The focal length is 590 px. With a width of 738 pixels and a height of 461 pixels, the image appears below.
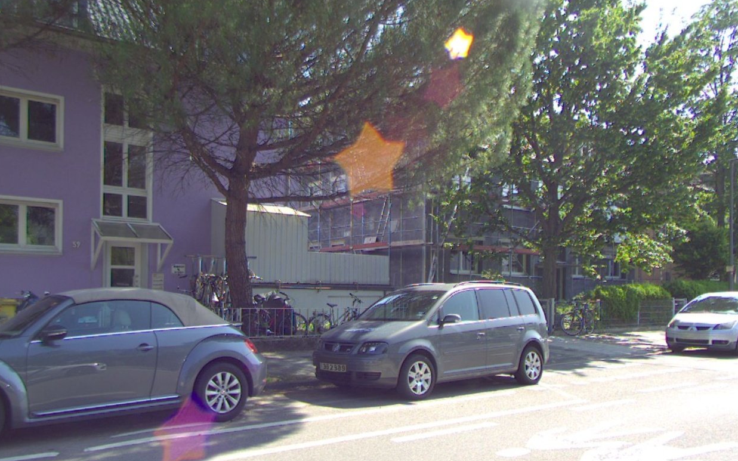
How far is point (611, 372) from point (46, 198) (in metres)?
13.9

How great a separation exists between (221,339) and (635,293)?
1948cm

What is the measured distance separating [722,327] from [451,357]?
987 centimetres

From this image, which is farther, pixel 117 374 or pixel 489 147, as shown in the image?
pixel 489 147

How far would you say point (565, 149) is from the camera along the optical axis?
19.9 metres

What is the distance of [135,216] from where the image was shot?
54.1 feet

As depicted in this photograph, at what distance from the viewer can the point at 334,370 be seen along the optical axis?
8176 millimetres

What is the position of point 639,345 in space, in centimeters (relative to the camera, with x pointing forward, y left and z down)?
(1607, -704, 292)

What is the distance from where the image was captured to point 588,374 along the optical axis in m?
10.2

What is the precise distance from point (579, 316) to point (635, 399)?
12.3m

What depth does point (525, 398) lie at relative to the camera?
784cm

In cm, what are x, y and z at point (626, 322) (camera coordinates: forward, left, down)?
(2151, -893, 314)

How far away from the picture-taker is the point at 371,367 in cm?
790

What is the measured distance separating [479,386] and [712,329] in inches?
368

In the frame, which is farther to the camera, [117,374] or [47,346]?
[117,374]

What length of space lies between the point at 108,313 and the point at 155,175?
11632 millimetres

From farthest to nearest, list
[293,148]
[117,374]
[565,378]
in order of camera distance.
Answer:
1. [293,148]
2. [565,378]
3. [117,374]

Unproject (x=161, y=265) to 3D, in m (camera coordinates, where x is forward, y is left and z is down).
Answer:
(16.91, 6.16, 0.97)

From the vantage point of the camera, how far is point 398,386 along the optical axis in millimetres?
8180

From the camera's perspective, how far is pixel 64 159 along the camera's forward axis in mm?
15343

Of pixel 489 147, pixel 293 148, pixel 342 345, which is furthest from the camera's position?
pixel 489 147

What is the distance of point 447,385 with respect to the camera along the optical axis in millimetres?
8890

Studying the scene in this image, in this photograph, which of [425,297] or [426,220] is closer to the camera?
[425,297]
